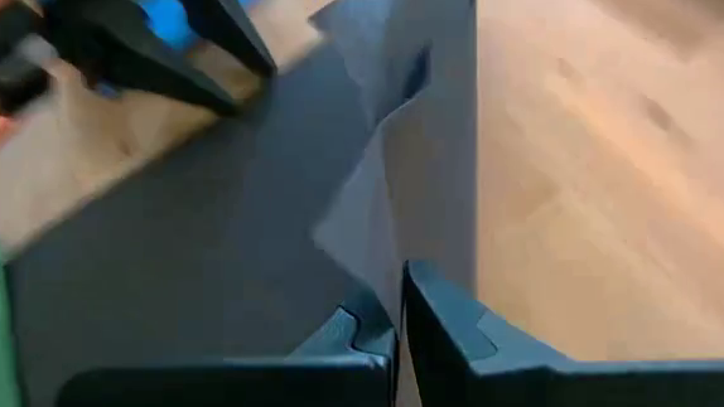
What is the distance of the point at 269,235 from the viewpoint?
0.685ft

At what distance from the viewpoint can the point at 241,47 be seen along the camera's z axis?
249 mm

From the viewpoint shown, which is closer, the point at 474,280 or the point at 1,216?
the point at 474,280

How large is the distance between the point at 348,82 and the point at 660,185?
6.46 inches

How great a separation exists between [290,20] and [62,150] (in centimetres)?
17.2

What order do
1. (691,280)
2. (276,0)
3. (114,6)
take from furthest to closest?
(276,0), (114,6), (691,280)

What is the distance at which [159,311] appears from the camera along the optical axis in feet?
0.671

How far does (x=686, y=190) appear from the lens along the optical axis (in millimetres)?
175

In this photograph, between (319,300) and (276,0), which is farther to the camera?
(276,0)

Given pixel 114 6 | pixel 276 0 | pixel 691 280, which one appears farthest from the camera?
pixel 276 0

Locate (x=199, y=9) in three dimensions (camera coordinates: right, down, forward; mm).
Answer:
(-98, -118, 248)

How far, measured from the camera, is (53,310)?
217 millimetres

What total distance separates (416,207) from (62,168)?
228 mm

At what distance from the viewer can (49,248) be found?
23.5cm

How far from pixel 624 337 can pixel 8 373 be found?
0.948ft

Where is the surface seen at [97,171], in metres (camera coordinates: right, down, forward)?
(-0.163, -0.019, 0.252)

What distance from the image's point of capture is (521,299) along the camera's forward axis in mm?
173

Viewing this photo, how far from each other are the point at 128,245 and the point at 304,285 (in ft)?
0.354

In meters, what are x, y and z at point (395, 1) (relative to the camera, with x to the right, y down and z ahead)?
(0.021, -0.125, 0.254)

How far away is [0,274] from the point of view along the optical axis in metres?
0.234

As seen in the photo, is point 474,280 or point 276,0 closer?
point 474,280

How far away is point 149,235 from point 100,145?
0.270 feet

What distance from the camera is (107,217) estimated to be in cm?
23.6
